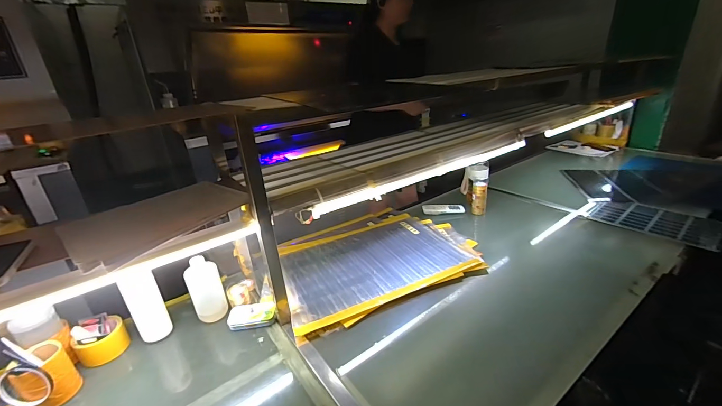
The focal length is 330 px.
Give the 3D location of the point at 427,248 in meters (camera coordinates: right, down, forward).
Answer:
(0.211, 0.146, 1.050)

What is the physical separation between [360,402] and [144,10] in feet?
7.295

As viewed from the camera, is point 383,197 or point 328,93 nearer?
point 383,197

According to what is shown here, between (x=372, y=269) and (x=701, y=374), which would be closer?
(x=372, y=269)

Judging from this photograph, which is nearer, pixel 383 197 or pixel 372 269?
pixel 372 269

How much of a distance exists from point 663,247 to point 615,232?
0.135m

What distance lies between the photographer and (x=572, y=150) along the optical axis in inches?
79.06

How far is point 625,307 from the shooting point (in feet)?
2.591

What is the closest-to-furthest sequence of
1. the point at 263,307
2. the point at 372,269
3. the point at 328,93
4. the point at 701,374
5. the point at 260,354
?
1. the point at 260,354
2. the point at 263,307
3. the point at 372,269
4. the point at 701,374
5. the point at 328,93

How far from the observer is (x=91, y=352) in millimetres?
700

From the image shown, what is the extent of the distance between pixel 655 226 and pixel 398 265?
943 millimetres

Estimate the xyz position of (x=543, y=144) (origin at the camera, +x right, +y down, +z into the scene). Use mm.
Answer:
(1153, -372, 2080)

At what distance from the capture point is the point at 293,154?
249.5 centimetres

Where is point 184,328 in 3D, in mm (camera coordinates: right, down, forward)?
(-432, 306, 806)

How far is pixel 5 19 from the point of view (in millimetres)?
1478

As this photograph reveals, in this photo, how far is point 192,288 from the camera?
2.571 feet

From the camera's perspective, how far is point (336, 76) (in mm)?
2548

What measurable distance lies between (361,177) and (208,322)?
1.704 ft

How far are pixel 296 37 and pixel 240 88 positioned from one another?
56.4cm

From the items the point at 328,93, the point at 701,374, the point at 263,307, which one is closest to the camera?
the point at 263,307

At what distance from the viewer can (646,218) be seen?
1176 millimetres

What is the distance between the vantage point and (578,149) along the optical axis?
6.497ft

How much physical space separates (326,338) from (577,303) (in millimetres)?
656
